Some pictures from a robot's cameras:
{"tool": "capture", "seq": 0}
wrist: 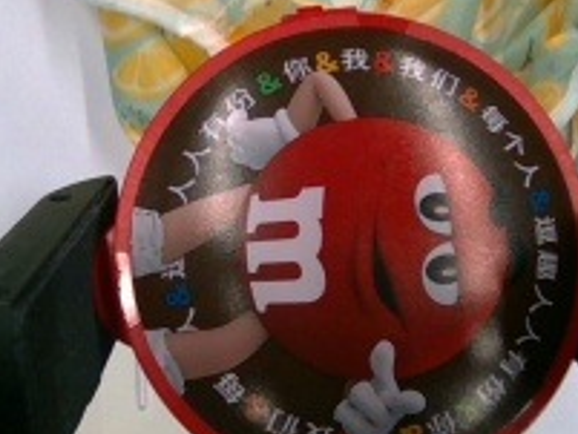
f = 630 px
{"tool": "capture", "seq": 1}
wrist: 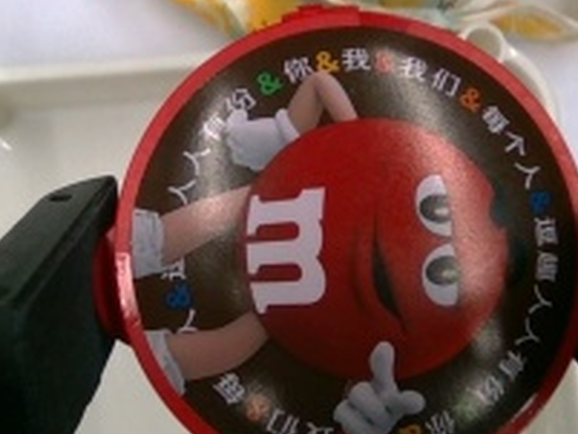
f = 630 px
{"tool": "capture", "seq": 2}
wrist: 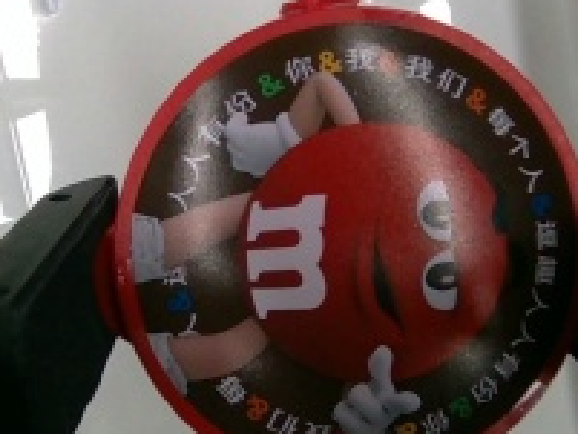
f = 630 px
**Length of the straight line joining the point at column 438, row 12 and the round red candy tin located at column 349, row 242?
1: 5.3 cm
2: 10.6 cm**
2: 10.6 cm

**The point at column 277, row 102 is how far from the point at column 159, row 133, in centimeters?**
1.5 cm.

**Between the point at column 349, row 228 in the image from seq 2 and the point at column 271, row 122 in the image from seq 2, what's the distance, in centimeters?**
1.6 cm.

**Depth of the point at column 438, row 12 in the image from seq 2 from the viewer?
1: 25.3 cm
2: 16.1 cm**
2: 16.1 cm

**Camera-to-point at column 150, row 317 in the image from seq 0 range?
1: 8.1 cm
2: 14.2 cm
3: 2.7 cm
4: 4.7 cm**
1: 8.1 cm

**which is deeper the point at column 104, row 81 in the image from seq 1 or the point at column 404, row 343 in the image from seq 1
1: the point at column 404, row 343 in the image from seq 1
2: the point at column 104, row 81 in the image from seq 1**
2: the point at column 104, row 81 in the image from seq 1

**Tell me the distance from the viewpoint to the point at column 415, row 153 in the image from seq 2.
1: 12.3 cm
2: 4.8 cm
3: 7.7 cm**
3: 7.7 cm

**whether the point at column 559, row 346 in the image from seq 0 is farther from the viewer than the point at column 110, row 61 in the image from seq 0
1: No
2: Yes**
1: No

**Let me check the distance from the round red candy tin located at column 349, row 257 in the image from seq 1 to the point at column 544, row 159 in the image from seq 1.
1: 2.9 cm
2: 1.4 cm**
1: 2.9 cm

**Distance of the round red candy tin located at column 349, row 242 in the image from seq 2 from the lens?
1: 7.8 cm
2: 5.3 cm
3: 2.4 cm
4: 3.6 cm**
1: 7.8 cm

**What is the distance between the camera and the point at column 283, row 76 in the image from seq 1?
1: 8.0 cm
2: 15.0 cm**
1: 8.0 cm

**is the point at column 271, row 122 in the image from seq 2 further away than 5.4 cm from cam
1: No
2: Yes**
2: Yes

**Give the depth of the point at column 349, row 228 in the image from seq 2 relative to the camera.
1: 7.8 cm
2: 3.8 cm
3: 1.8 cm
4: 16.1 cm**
1: 7.8 cm

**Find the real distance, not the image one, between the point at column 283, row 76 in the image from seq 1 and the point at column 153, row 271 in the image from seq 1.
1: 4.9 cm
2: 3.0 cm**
2: 3.0 cm

